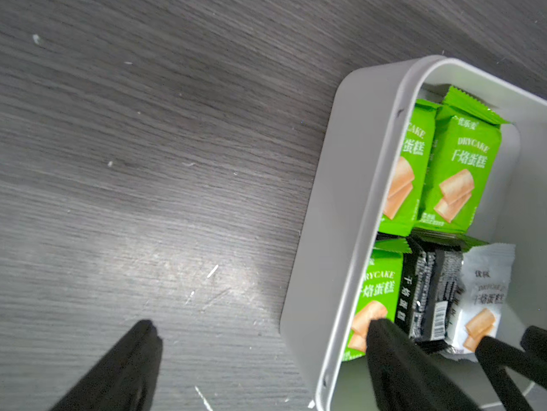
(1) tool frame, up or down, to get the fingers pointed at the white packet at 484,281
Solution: Move the gripper down.
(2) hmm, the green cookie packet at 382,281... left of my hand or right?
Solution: The answer is right.
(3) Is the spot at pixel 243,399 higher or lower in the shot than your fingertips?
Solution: The spot at pixel 243,399 is lower in the shot.
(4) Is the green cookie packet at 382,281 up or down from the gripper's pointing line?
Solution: The gripper should go down.
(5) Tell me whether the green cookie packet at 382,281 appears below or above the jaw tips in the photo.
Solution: The green cookie packet at 382,281 appears above the jaw tips in the photo.
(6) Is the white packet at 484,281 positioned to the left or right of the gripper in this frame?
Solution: right
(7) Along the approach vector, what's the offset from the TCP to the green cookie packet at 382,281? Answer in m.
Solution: Approximately 0.060 metres.
